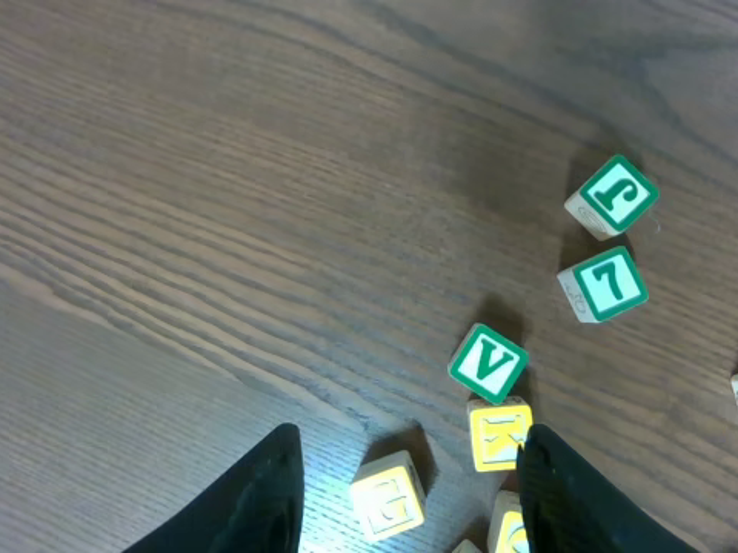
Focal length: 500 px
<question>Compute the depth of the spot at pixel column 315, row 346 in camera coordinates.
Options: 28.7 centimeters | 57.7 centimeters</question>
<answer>28.7 centimeters</answer>
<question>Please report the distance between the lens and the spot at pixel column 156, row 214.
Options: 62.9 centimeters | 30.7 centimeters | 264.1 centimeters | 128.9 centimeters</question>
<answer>30.7 centimeters</answer>
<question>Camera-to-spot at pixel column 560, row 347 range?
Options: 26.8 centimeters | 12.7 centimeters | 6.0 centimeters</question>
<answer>26.8 centimeters</answer>
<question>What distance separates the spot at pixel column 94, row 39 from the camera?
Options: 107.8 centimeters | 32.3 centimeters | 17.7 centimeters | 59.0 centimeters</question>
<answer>32.3 centimeters</answer>
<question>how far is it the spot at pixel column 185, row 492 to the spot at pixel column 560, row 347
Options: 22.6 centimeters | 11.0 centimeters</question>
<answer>22.6 centimeters</answer>
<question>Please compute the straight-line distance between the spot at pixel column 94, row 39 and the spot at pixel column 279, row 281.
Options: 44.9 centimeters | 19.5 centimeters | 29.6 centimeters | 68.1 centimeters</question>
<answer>19.5 centimeters</answer>
